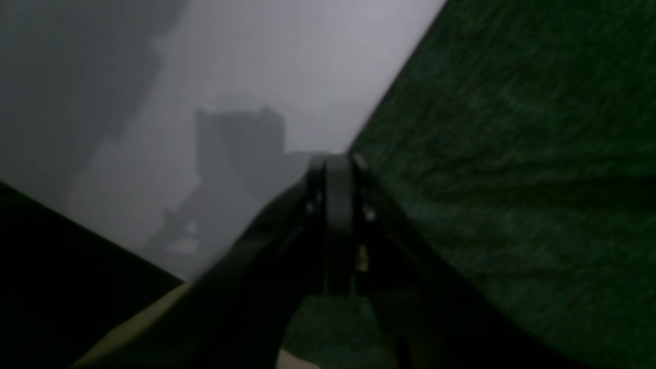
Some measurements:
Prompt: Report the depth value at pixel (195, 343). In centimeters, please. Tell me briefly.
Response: The camera is separated from pixel (195, 343) by 5.1cm.

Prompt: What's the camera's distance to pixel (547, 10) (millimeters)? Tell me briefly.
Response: Relative to the camera, pixel (547, 10) sits at a depth of 124mm.

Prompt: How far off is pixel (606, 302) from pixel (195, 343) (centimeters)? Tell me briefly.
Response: The vector from pixel (195, 343) to pixel (606, 302) has a length of 16.9cm.

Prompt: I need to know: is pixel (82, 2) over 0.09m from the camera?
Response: Yes.

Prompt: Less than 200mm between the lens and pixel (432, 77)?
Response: Yes.

